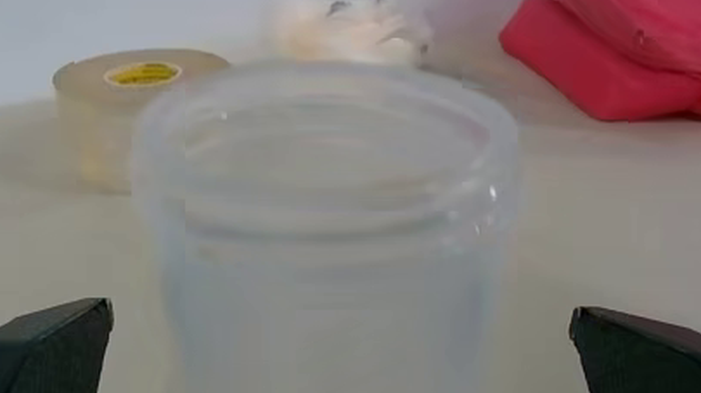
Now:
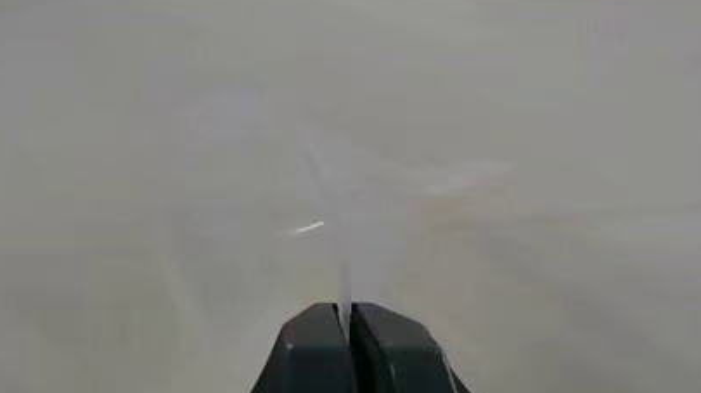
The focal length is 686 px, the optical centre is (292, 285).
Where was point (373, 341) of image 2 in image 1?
on the gripper
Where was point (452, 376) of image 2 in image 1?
on the gripper
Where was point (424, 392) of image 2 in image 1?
on the gripper
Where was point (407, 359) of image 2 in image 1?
on the gripper
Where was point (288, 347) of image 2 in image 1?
on the gripper
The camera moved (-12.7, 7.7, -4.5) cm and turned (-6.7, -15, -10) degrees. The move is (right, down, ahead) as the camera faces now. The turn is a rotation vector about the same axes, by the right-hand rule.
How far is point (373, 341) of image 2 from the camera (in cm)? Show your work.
Same point in image 1: it moves with the camera, so can't triangulate
Depth by eye ≈ 7.7 cm
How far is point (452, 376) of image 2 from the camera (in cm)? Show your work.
Same point in image 1: it moves with the camera, so can't triangulate
Depth by eye ≈ 7.1 cm
